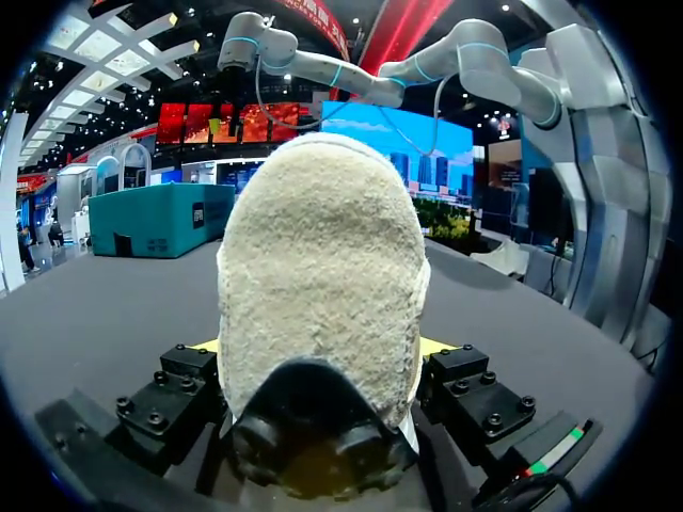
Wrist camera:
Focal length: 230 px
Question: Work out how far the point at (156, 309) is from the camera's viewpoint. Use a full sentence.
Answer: The point at (156, 309) is at a depth of 17.8 cm.

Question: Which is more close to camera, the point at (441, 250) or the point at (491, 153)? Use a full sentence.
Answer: Of the point at (441, 250) and the point at (491, 153), the camera is closer to the point at (441, 250).

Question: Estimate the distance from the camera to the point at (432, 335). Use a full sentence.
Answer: The point at (432, 335) appears at a camera distance of 17.4 cm.

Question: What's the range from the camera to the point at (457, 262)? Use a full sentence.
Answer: The range from the camera to the point at (457, 262) is 40.0 cm.

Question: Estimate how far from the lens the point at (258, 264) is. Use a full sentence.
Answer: By my estimate, the point at (258, 264) is 5.8 cm from the camera.

